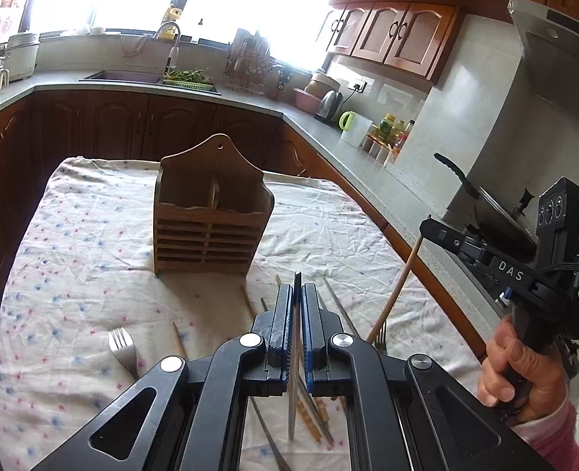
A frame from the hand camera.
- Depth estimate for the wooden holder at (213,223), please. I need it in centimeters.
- 30.3 centimeters
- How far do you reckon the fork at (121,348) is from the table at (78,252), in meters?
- 0.172 meters
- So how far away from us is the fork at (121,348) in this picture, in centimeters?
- 21.3 centimeters
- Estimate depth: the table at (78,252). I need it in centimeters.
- 27.9 centimeters
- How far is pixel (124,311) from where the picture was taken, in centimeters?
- 25.7 centimeters
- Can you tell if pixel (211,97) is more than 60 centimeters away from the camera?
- yes
